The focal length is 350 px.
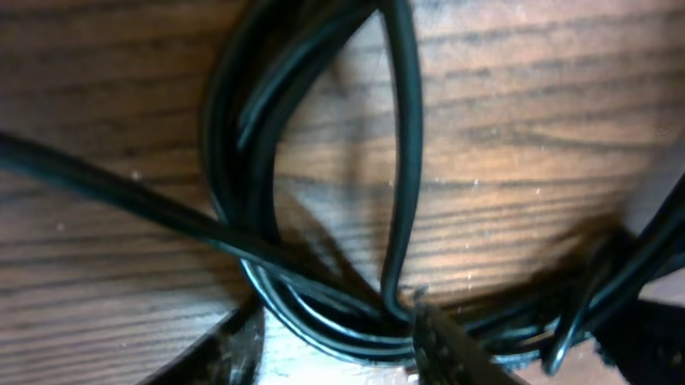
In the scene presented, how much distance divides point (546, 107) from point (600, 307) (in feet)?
0.249

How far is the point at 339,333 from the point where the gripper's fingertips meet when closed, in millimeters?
9

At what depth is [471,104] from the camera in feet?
0.257

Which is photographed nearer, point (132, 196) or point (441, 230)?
point (132, 196)

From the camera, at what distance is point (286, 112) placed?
0.222 feet

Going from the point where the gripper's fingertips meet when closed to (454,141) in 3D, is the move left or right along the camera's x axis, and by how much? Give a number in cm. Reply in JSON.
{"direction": "right", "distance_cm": 2.7}

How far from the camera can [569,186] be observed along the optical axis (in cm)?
10.0

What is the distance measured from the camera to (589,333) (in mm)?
121

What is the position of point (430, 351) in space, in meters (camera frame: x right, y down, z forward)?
(0.018, 0.033, 0.073)

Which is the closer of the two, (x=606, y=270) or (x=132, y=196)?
(x=132, y=196)

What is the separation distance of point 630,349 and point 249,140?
13.7cm

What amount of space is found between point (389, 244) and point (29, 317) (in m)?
0.088

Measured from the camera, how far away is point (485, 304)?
4.75 inches

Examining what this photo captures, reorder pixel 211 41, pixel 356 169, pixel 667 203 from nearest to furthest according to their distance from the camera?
pixel 211 41 < pixel 356 169 < pixel 667 203

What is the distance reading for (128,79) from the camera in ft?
0.197

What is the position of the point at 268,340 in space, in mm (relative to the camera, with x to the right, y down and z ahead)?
(-23, 44, 104)

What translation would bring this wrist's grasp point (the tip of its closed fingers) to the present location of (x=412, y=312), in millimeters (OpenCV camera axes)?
(23, 4, 14)

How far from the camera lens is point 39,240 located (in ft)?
0.233

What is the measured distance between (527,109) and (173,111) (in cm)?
7.8

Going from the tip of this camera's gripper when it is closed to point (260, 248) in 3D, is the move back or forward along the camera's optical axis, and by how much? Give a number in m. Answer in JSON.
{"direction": "back", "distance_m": 0.018}

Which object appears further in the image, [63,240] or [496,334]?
[496,334]

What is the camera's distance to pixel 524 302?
120mm

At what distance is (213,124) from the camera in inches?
2.58

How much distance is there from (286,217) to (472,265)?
2.44 inches

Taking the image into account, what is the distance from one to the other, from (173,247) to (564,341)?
0.123 m

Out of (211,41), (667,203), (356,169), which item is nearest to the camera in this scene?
(211,41)

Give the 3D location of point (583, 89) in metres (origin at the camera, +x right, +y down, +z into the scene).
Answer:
(0.058, -0.025, 0.084)
